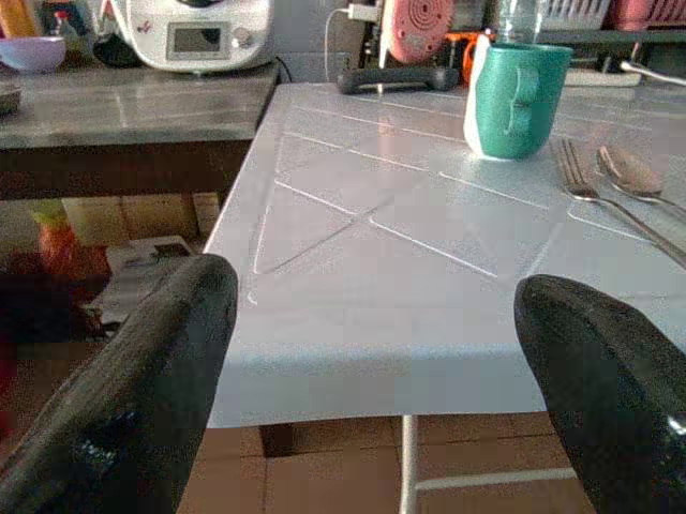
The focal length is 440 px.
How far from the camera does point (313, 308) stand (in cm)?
20.4

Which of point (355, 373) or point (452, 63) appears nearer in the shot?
point (355, 373)

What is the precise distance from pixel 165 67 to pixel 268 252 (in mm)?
750

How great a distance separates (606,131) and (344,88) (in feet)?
1.269

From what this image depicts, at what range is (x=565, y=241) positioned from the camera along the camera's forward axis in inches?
10.35

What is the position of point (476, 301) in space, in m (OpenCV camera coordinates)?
(0.062, 0.022, 0.210)

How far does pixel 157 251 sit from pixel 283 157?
80.9cm

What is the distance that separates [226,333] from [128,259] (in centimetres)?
115.0

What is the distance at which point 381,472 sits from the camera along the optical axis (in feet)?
2.929

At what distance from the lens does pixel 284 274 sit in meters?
0.231

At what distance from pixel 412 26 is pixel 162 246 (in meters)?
0.770

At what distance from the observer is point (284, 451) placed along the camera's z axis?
0.928 metres

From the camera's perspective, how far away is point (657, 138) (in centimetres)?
47.5

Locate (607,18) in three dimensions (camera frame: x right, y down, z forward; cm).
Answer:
(51.9, -47.3, 86.1)

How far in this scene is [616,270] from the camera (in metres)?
0.235

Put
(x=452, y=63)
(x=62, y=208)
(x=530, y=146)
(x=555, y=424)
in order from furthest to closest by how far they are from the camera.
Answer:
(x=62, y=208), (x=452, y=63), (x=530, y=146), (x=555, y=424)

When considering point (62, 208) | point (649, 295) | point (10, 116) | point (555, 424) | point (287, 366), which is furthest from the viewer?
point (62, 208)

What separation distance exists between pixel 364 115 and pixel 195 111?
0.233m

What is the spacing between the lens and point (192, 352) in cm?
7.5

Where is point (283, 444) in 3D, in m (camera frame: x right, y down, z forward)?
(-0.136, 0.404, 0.918)

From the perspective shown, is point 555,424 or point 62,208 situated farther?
point 62,208

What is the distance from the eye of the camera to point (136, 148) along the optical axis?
538mm

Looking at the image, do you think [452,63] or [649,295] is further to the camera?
[452,63]
